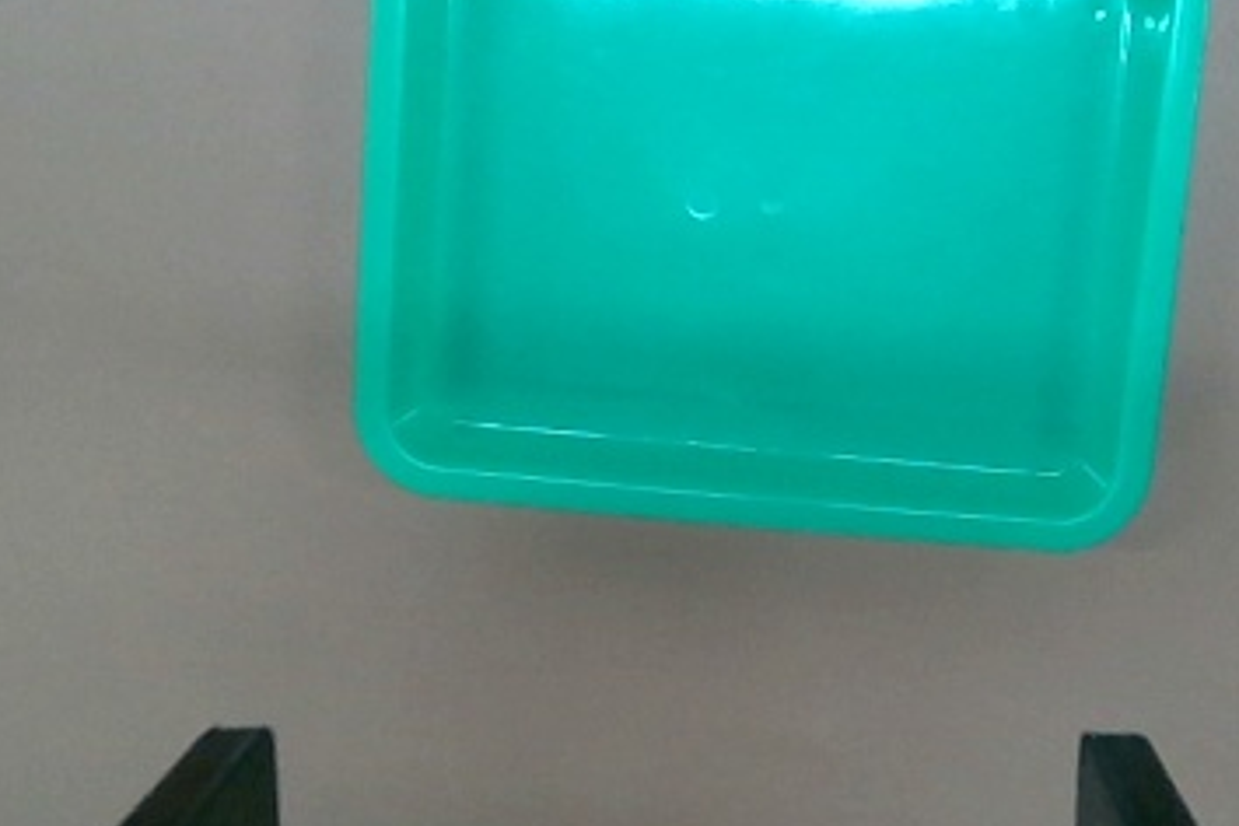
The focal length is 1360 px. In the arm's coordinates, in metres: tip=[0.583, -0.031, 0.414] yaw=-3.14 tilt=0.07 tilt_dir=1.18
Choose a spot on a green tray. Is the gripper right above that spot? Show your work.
Green tray: pixel (775, 183)
Spot straight below the gripper: (768, 250)
Error right in the image ≈ 0.003 m
Error up in the image ≈ 0.028 m
Image right, in the arm's axes = (cos(yaw), sin(yaw)) = (cos(-3.14), sin(-3.14)) = (-1.000, -0.002)
Image up, in the arm's axes = (-sin(yaw), cos(yaw)) = (0.002, -1.000)
Move = error right × image right + error up × image up = 0.003 × (-1.000, -0.002) + 0.028 × (0.002, -1.000) = (-0.003, -0.028) m
New position = tip + move = (0.583, -0.031) + (-0.003, -0.028) = (0.580, -0.059) m
Length of the move = √((-0.003)² + (-0.028)²) = 0.028 m
Lined up (within 0.02 m)? 0.028 ≥ 0.02, so no
